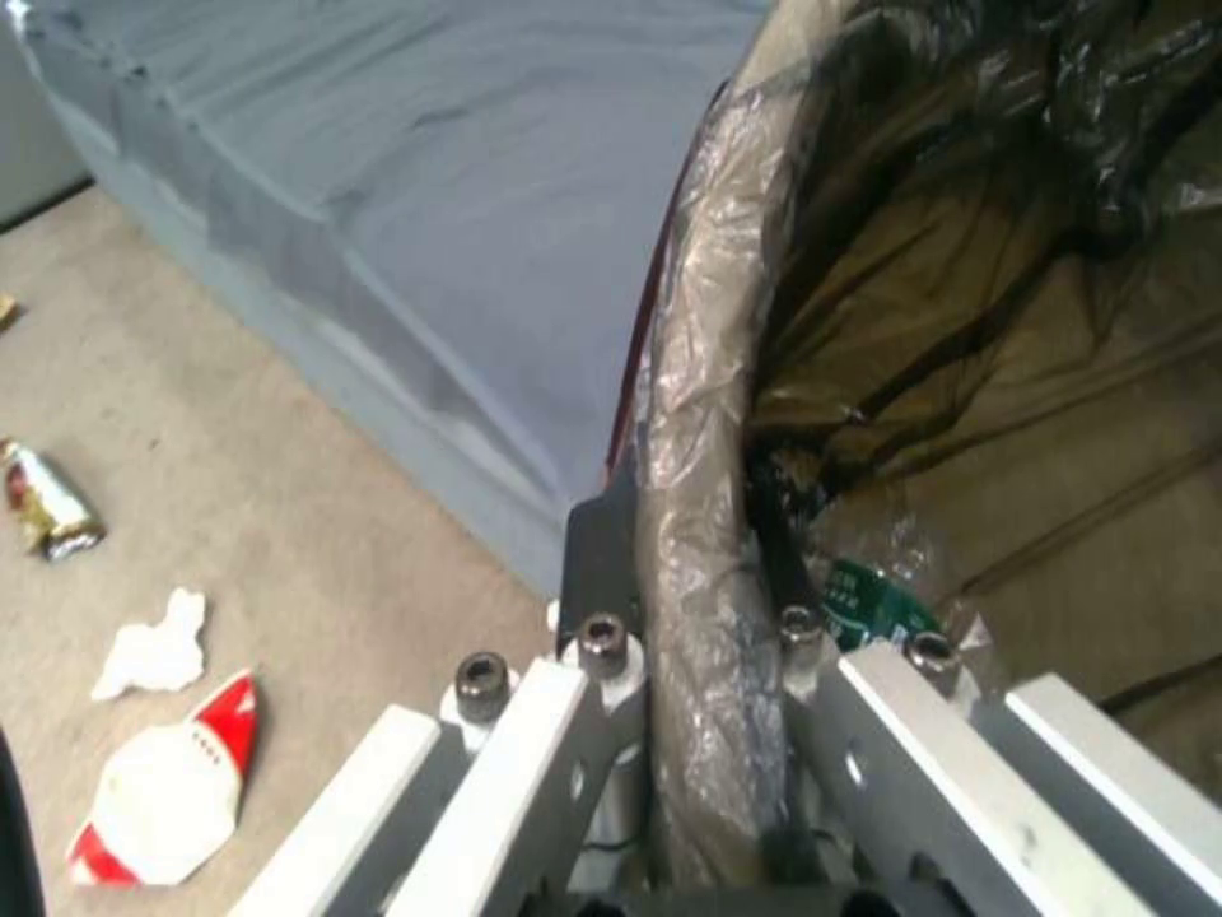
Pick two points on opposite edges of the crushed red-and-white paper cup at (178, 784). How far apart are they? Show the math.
Actual size ≈ 12.8 cm
Endpoints: (112, 755), (237, 810)
Apparent size = √((237 − 112)² + (810 − 755)²) = 137 px
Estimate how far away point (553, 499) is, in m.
0.330
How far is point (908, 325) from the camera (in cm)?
19.8
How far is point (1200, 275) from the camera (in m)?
0.189
